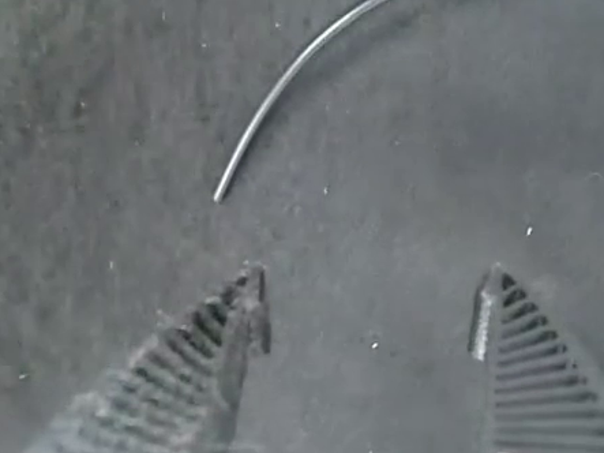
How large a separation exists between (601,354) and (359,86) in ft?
0.354

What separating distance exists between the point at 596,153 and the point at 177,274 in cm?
12.5

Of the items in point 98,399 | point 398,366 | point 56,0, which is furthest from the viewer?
point 398,366

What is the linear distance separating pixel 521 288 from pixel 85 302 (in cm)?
12.6

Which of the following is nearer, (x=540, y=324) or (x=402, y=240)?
(x=540, y=324)

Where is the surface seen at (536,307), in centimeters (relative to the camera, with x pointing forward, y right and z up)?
(11.2, 4.2, -1.5)

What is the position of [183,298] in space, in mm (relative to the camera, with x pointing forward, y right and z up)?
(184, -35, -21)

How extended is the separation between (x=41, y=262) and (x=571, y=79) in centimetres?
15.9

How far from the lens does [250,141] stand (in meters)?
0.174

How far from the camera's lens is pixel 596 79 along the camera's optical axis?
0.554ft

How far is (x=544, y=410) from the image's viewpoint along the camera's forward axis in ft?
0.301

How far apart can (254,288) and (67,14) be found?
99mm

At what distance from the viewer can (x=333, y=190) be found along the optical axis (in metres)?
0.176

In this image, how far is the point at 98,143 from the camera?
0.573ft

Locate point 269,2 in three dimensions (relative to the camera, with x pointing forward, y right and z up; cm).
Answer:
(16.6, -0.9, 6.1)

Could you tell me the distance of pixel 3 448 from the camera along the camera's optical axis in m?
0.196

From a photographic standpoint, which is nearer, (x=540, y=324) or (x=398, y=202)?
(x=540, y=324)

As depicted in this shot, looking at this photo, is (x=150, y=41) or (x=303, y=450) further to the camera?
(x=303, y=450)

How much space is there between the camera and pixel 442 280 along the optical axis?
181mm

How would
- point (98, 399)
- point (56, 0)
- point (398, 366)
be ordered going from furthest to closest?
1. point (398, 366)
2. point (56, 0)
3. point (98, 399)

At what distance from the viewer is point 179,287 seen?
0.183m

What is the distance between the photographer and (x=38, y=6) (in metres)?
0.167

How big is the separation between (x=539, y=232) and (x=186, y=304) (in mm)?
105
